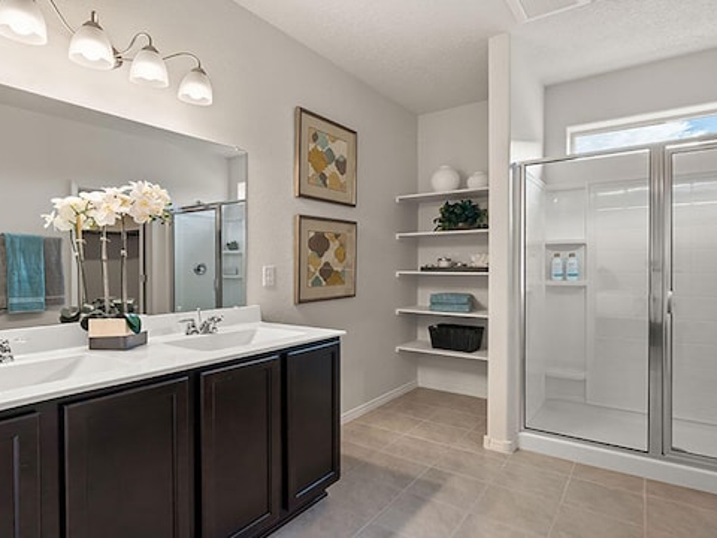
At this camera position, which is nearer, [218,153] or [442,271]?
[218,153]

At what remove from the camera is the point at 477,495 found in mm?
2351

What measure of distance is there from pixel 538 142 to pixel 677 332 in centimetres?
167

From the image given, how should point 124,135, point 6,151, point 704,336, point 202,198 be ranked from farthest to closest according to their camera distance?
1. point 704,336
2. point 202,198
3. point 124,135
4. point 6,151

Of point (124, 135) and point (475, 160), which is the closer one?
point (124, 135)

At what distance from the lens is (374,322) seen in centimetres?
373

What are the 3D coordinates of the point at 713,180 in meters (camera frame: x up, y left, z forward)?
(0.52, -2.08, 2.76)

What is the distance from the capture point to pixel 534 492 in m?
2.40

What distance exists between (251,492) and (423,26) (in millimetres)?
2695

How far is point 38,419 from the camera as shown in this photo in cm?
113

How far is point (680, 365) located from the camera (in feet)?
8.96

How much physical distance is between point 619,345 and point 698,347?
16.3 inches

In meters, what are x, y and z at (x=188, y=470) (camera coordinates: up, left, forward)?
(-0.70, 0.59, 1.52)

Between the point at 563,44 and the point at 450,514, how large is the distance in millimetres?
2944

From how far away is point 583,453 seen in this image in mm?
2754

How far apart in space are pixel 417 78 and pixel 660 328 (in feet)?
7.78

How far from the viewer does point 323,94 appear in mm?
3144

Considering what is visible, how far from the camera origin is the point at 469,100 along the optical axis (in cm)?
399

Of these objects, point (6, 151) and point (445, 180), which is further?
point (445, 180)

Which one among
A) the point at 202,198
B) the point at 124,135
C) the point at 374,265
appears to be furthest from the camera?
the point at 374,265

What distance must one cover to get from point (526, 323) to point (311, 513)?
1807 mm

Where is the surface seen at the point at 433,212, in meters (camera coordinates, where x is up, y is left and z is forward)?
(0.53, -0.70, 4.25)

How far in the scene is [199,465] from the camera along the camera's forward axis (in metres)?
1.55
